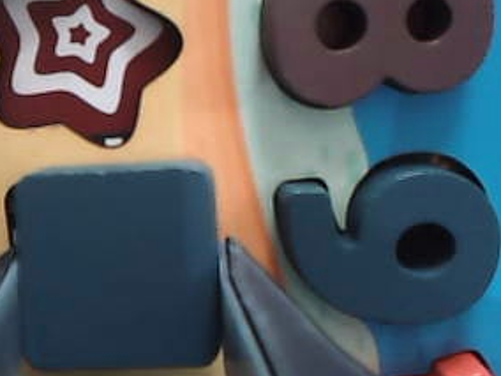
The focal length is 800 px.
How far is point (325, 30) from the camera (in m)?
0.13
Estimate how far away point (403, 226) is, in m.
0.14
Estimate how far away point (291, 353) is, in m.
0.08
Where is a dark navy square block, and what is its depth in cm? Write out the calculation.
Position in the image: (113, 242)
Opposite edges: (17, 271), (218, 263)
Apparent size = √((218 − 17)² + (271 − 263)²) = 201 px
Actual size ≈ 3.1 cm
Distance from the camera = focal length × actual size ÷ apparent size = 800 × 3.1 ÷ 201 = 12.3 cm
